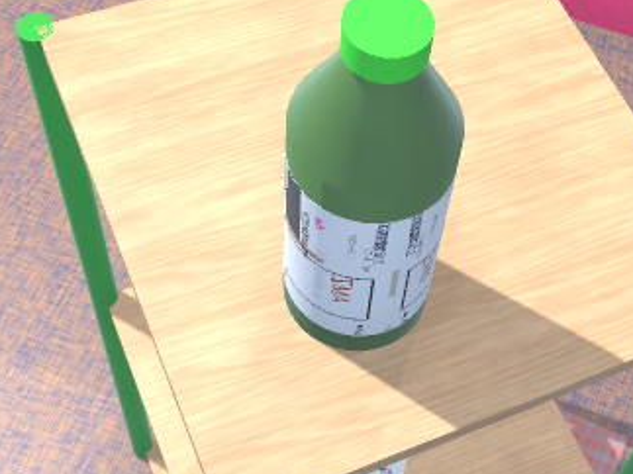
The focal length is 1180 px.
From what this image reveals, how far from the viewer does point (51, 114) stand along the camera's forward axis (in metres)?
0.642

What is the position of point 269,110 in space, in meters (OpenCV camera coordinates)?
(-0.022, -0.061, 0.575)

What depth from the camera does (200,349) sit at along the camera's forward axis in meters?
0.508

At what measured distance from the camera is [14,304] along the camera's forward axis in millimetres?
1162

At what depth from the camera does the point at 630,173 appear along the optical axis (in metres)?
0.563

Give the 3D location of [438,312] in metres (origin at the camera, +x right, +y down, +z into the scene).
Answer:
(0.054, 0.033, 0.520)

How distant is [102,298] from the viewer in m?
0.821

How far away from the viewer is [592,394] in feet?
3.704

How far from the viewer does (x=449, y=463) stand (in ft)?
2.560

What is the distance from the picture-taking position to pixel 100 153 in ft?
1.832
